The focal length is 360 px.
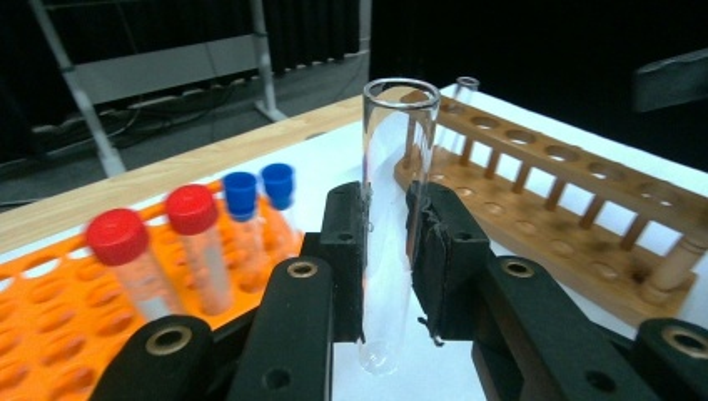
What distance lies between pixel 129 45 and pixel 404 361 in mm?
1904

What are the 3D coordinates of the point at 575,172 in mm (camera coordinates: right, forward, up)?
(141, 228, 18)

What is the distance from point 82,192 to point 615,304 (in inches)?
19.06

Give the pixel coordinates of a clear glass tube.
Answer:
[393,208]

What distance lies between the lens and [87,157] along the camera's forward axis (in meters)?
1.532

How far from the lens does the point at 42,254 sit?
0.707 ft

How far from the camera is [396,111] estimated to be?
67 millimetres

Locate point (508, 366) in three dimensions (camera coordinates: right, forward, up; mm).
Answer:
(29, 67, -31)

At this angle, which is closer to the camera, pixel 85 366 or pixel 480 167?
pixel 85 366

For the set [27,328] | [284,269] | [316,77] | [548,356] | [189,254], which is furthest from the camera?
[316,77]

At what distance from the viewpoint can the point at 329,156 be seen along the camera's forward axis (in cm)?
40.0

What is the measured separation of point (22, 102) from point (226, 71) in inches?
35.04

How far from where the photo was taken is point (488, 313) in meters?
0.071

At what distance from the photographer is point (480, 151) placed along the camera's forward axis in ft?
1.359

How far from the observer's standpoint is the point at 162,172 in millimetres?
404

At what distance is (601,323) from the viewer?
0.241 metres

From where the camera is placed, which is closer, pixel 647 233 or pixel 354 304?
pixel 354 304

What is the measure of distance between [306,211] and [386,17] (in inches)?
49.68
